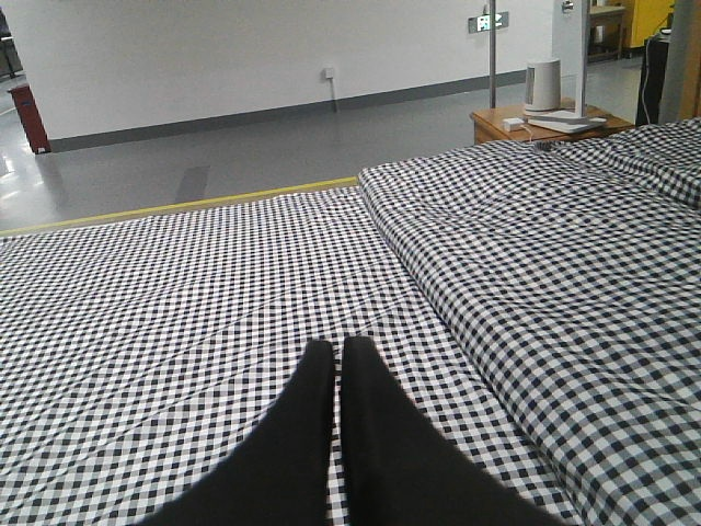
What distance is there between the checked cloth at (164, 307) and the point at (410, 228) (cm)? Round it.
51 cm

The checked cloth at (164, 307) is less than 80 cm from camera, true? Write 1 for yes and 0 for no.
0

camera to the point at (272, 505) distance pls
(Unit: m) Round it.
0.06 m

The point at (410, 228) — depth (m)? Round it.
1.11 m

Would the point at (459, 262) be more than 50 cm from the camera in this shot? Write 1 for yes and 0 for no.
1

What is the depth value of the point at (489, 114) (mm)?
2073 mm

